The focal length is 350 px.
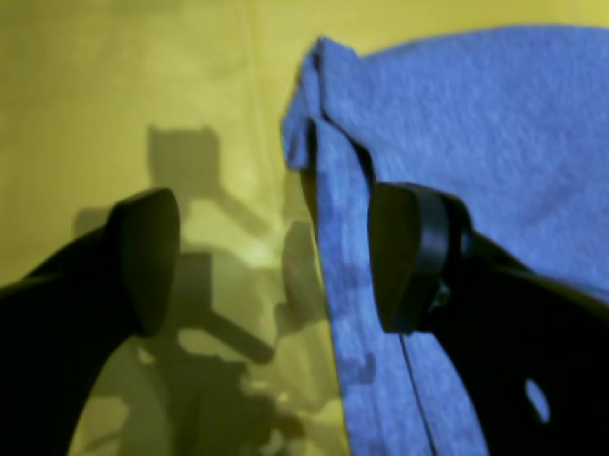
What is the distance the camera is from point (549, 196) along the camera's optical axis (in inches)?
8.37

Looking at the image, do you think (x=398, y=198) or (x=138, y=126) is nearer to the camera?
(x=398, y=198)

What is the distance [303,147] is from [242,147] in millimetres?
37

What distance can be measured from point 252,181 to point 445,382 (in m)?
0.151

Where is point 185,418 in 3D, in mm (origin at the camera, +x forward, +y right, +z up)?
(178, -63, -101)

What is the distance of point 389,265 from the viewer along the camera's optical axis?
90mm

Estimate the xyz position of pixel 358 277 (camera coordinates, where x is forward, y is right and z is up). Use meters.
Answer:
(0.179, 0.027, -0.025)

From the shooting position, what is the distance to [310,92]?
0.190 meters

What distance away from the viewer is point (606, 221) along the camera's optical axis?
0.214 meters

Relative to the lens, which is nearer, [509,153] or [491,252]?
[491,252]

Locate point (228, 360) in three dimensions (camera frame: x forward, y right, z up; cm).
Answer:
(18.3, -4.2, -7.2)

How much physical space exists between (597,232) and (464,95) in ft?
0.368

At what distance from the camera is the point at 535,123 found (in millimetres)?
217

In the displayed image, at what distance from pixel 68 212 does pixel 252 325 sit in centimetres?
12.3

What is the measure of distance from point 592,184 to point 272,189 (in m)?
0.191

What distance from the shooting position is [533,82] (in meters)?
0.219

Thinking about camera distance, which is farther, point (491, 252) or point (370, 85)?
point (370, 85)

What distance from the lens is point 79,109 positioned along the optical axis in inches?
7.64

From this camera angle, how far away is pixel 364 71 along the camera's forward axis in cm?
20.0

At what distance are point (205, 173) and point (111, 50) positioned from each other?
9.5 centimetres

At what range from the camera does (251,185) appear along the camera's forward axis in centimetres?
19.8
